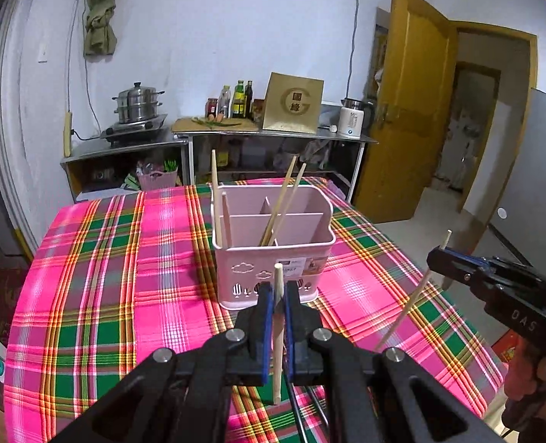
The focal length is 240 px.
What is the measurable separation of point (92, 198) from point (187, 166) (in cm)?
59.4

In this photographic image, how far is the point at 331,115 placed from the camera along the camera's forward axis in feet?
4.563

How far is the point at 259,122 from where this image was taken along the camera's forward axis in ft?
4.274

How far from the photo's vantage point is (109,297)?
281 millimetres

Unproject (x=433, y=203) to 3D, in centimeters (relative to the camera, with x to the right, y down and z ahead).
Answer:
(198.6, -23.2, 243.6)

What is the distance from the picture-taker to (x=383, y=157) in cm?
148.3

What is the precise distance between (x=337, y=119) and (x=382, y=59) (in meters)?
0.573

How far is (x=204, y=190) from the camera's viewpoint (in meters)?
0.586

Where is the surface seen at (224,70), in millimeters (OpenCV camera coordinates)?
(-310, -967, 1265)

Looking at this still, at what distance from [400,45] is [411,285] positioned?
1532mm

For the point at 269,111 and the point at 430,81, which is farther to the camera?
the point at 430,81

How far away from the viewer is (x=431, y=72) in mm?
1188

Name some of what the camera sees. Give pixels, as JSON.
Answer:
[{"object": "pink caddy", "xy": [273, 259]}]

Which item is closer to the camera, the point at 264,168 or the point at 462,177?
the point at 264,168

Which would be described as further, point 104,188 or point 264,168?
point 264,168

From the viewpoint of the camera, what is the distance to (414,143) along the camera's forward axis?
4.980 ft

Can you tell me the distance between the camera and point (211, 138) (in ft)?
4.480

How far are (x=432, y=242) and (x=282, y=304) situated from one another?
6.971 feet
